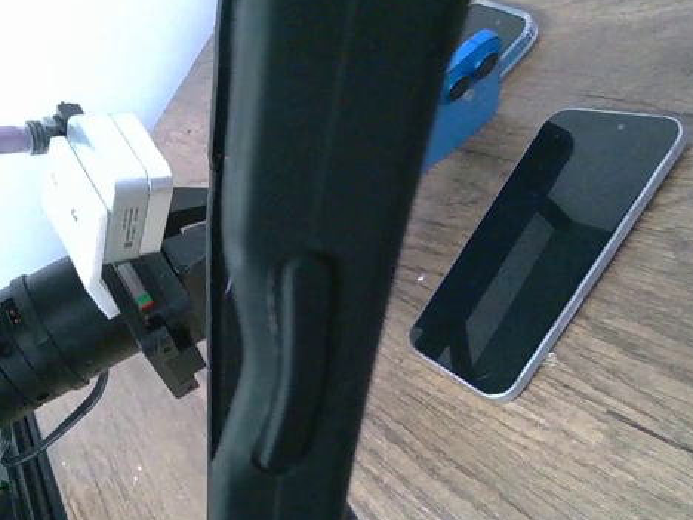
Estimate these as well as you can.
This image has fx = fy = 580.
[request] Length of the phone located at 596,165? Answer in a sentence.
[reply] The physical length of the phone located at 596,165 comes to roughly 148 mm.
